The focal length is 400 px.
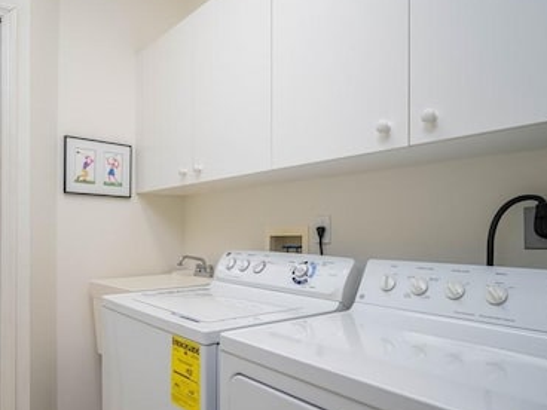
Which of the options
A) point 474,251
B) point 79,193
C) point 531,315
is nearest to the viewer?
point 531,315

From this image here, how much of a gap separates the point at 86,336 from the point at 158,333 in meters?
1.11

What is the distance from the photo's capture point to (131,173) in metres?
2.21

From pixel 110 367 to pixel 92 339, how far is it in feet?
2.51

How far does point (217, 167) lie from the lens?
1691 millimetres

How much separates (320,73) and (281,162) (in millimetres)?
302

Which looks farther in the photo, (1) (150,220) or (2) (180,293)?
(1) (150,220)

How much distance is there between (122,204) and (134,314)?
3.63ft

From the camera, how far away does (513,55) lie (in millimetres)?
1020

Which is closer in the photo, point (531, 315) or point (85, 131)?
point (531, 315)

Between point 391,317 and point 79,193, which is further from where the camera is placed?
point 79,193

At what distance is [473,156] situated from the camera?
1.37 metres

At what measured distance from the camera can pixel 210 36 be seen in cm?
177

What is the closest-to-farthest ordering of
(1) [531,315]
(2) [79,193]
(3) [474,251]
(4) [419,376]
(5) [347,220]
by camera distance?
(4) [419,376]
(1) [531,315]
(3) [474,251]
(5) [347,220]
(2) [79,193]

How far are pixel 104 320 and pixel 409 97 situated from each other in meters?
1.20

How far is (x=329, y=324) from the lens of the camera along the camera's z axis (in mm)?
1092

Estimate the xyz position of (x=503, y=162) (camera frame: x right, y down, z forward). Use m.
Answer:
(0.65, -0.11, 1.33)

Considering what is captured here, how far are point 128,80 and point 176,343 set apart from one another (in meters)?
1.74

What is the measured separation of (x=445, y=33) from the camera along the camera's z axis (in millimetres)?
1115

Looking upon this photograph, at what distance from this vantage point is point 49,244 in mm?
1786

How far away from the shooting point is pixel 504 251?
1.30m

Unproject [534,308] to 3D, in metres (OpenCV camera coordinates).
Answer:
(0.58, 0.24, 1.00)

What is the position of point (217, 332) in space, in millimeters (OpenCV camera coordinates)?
(-144, 322, 963)
